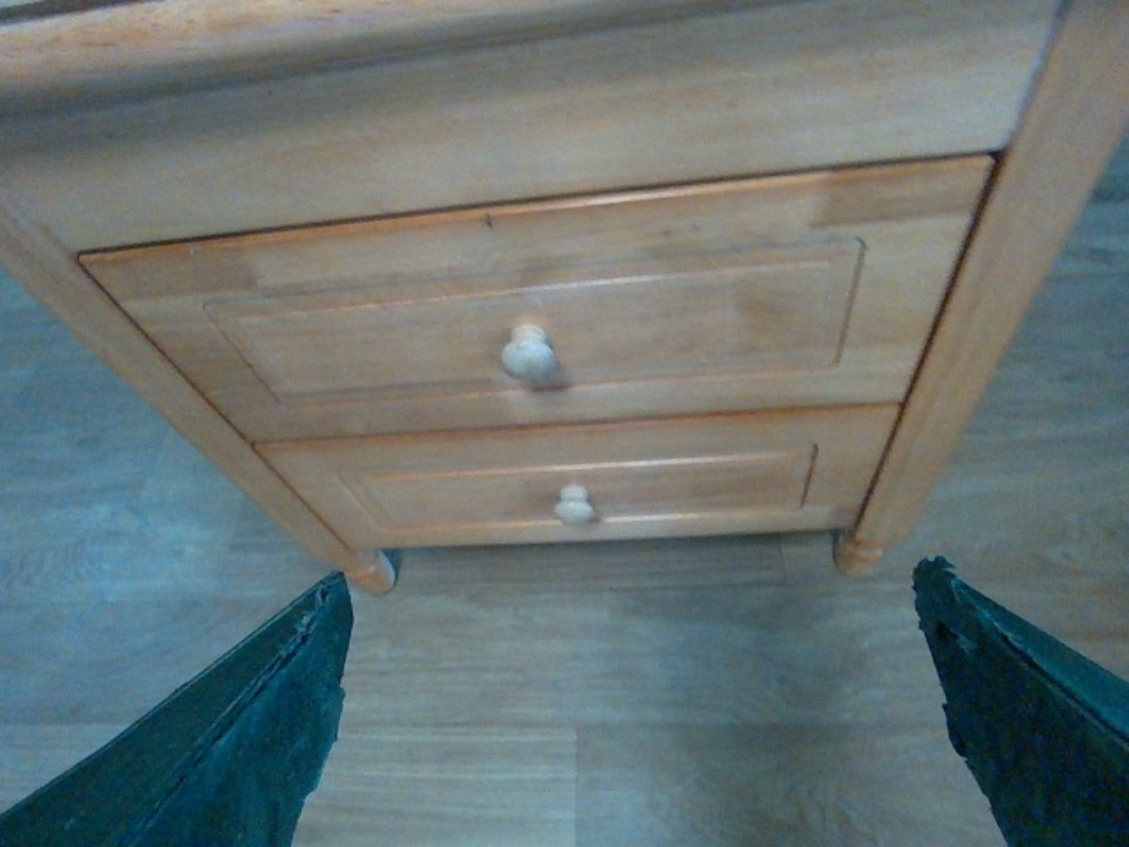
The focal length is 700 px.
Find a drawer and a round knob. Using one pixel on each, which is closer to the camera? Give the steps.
Drawer: at (762, 472), depth ≈ 41.7 cm
Round knob: at (526, 357), depth ≈ 31.1 cm
Depths: 31.1 < 41.7
Closer: round knob
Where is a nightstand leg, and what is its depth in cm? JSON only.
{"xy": [856, 554], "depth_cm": 53.0}
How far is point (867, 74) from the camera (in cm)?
21.8
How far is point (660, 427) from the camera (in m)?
0.382
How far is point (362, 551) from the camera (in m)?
0.557
